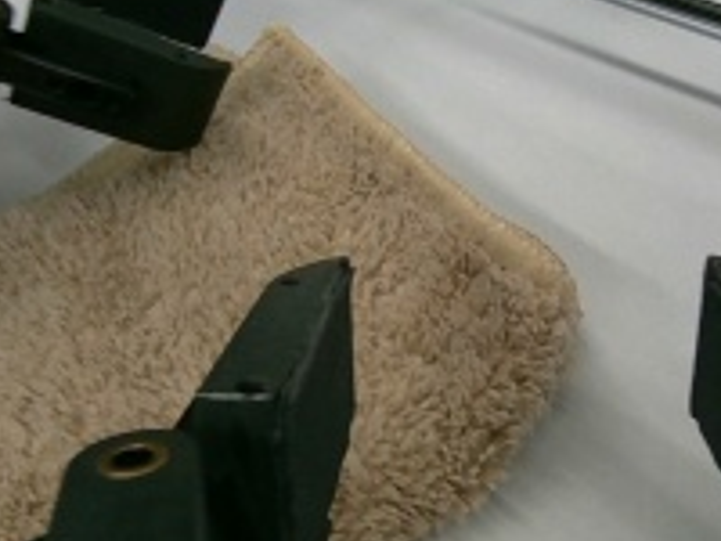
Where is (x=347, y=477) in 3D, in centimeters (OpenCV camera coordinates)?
(-0.2, 3.7, 14.3)

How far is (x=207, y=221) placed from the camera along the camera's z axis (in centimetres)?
19.1

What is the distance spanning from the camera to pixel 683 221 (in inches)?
6.22

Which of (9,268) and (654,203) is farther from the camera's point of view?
(9,268)

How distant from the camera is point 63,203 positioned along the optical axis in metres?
0.21

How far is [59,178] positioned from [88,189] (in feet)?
0.08

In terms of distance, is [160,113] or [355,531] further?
[160,113]

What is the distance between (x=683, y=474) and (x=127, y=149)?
0.515ft

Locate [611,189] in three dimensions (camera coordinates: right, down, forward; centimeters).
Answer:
(5.6, -1.8, 16.9)

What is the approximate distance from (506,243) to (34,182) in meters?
0.14

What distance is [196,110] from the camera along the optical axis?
18.2 centimetres

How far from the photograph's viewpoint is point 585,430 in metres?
0.14

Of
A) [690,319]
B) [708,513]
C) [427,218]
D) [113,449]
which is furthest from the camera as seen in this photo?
[427,218]

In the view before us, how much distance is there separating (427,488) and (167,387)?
6.0cm

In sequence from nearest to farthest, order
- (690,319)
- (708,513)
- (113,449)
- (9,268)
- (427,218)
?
(113,449) < (708,513) < (690,319) < (427,218) < (9,268)

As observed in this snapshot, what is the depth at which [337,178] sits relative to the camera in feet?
0.60

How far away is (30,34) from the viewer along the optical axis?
6.40 inches

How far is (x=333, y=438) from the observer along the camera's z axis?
88mm

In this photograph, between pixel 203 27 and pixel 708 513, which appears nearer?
pixel 708 513

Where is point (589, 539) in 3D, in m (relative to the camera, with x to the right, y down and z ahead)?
(0.039, 0.045, 0.128)

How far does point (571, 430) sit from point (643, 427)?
1.3 centimetres

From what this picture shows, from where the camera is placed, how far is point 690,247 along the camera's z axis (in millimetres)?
154

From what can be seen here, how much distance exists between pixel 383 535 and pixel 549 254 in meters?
0.06
